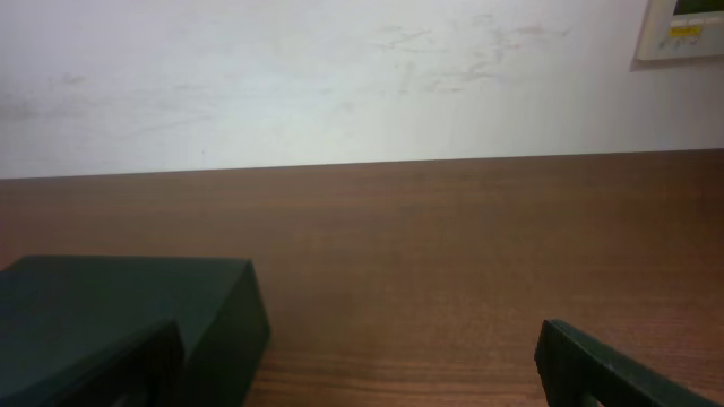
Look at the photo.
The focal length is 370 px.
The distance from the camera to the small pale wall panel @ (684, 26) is 48.3 centimeters.
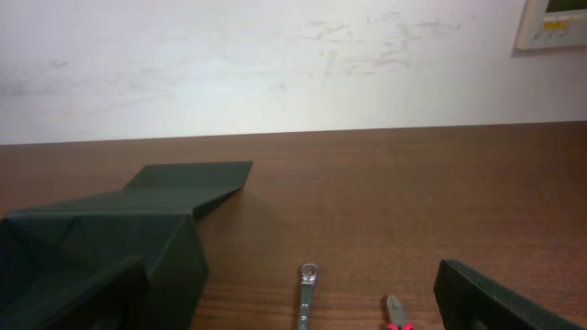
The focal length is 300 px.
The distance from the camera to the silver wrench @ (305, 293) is 30.2 centimeters.
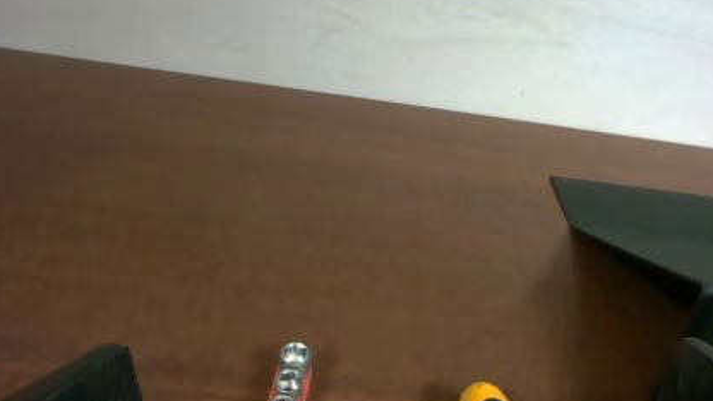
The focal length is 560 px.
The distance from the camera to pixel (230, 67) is 62.1 centimeters.
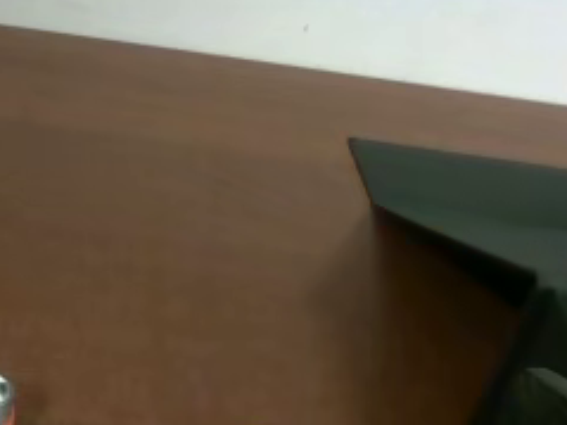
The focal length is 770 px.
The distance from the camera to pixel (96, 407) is 30.5 centimeters.
